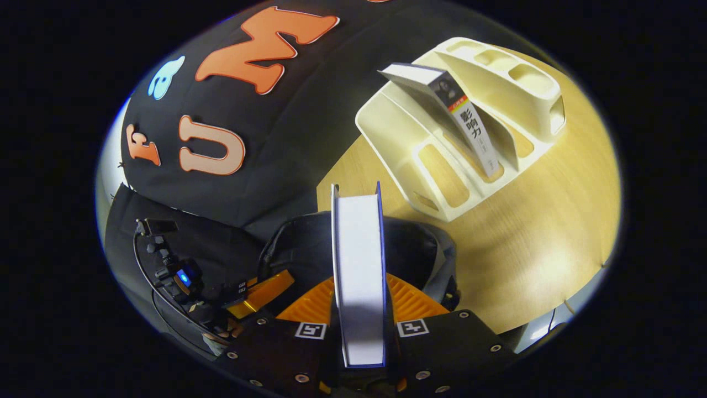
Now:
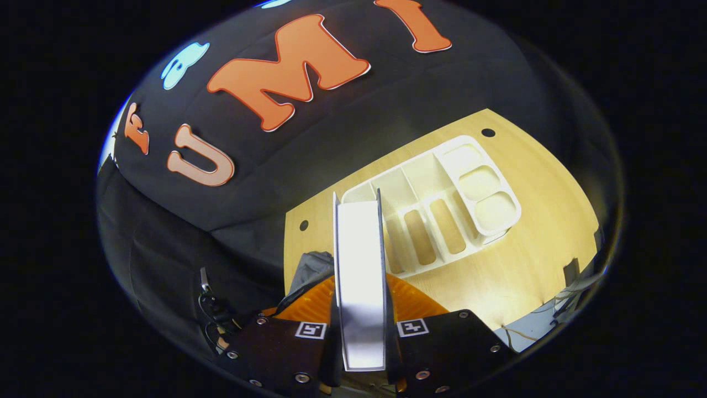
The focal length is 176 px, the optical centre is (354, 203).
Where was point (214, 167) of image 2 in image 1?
[225, 150]
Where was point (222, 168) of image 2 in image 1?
[233, 148]
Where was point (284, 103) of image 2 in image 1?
[271, 65]
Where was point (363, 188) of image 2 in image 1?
[377, 105]
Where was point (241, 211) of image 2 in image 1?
[268, 195]
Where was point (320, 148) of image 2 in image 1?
[326, 99]
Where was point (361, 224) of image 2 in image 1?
moved
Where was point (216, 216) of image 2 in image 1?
[244, 207]
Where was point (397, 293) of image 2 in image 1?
on the gripper
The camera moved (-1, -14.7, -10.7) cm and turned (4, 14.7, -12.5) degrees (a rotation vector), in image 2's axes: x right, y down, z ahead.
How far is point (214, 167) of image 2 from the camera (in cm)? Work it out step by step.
Same point in image 1: (225, 150)
Lens distortion: too large to triangulate
Depth by eye ~ 48.0 cm
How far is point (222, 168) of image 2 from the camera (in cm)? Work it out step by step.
Same point in image 1: (233, 148)
Lens distortion: too large to triangulate
Depth by eye ~ 49.9 cm
